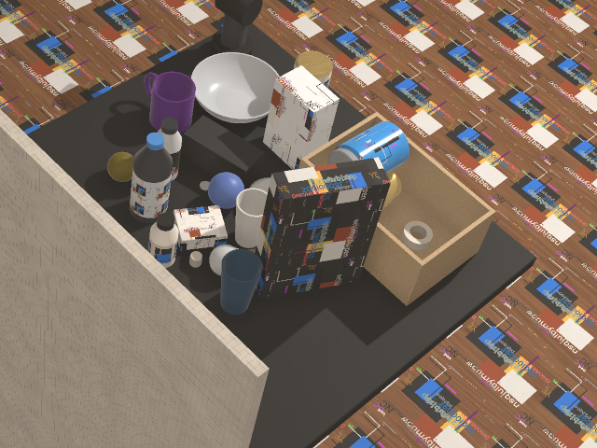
does the camera sit more than 1.3 meters from the cup near (239, 279)
yes

Tell me if the bottle near (151, 180) is beyond 1 meter from the camera.
yes

I'd like to know the distance between the cup near (239, 279) and the bottle near (151, 180).
0.23 meters

From this vantage point, how far off is the ball near (225, 189)?
2.22 meters

Camera distance of pixel (298, 122)?
2.26 meters

Could you tell me how far apart the ball near (225, 189) and pixel (422, 189) really are?
0.38 meters

